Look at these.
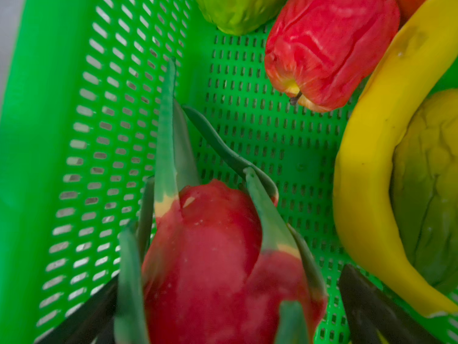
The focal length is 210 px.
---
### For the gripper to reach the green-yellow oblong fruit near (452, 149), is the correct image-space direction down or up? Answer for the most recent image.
up

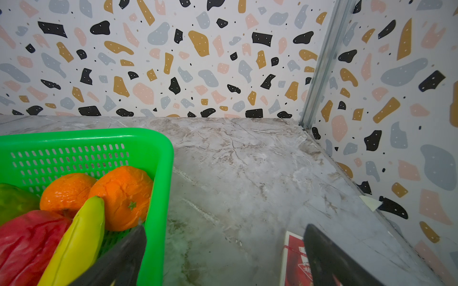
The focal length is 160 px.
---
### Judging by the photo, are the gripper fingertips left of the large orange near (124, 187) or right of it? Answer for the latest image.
right

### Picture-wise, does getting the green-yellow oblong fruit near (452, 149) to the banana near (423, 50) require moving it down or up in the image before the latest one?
up

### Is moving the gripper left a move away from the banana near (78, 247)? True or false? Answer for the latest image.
false

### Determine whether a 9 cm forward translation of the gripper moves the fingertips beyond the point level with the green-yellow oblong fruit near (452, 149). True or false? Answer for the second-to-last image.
true

